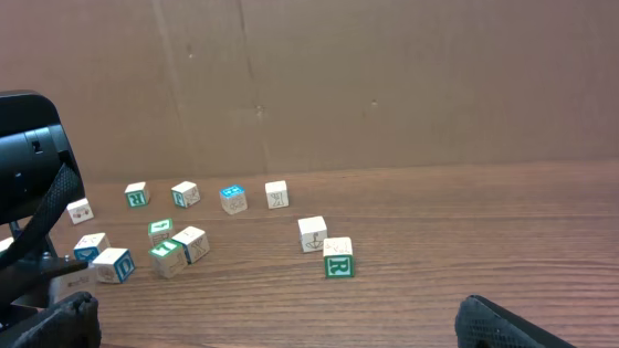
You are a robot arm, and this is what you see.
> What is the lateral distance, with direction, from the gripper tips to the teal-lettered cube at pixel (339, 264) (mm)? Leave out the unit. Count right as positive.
+55
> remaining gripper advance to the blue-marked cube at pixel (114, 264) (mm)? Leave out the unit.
261
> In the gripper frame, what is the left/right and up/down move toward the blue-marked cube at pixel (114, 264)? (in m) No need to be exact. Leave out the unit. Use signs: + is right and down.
-0.20, +0.19
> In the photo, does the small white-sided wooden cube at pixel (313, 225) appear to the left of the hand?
No
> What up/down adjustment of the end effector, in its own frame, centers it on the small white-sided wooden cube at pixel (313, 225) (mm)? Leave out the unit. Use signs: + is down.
+155
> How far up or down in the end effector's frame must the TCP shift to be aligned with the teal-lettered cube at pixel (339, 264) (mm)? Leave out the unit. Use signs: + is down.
+166
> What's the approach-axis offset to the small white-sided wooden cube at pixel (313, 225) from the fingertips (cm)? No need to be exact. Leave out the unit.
29
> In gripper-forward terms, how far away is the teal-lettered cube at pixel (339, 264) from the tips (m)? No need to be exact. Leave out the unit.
0.24
